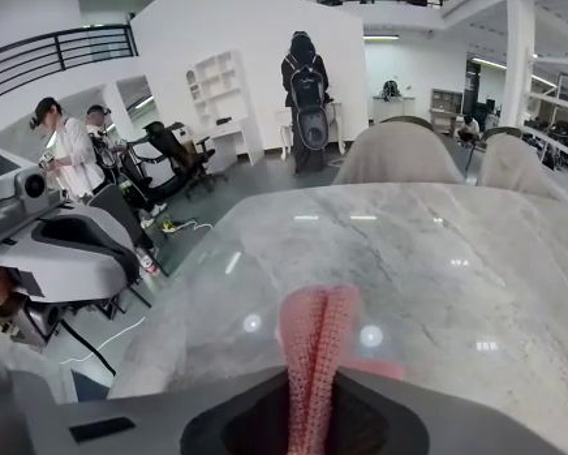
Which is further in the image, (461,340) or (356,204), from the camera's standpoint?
(356,204)

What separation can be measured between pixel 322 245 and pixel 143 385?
0.829ft

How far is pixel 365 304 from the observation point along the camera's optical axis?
0.160 m

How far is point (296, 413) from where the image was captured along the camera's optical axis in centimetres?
6.2

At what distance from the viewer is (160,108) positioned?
3443 mm

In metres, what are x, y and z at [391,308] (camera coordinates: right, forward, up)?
(0.096, 0.149, -0.070)

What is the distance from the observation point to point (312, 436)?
5.5 centimetres

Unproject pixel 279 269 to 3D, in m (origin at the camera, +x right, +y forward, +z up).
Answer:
(-0.006, 0.224, -0.048)

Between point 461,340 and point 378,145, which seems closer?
point 461,340

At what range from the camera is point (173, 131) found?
350.1cm

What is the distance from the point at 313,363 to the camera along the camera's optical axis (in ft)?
0.239

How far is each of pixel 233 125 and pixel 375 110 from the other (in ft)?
10.633

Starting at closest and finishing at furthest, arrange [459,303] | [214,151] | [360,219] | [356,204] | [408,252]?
[459,303], [408,252], [360,219], [356,204], [214,151]

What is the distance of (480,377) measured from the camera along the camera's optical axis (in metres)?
0.075

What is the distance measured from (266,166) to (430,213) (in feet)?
10.069

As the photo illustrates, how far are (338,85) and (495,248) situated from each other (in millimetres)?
3408

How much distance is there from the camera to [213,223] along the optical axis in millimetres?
2000

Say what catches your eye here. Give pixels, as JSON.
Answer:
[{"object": "soft cloth", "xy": [312, 342]}]
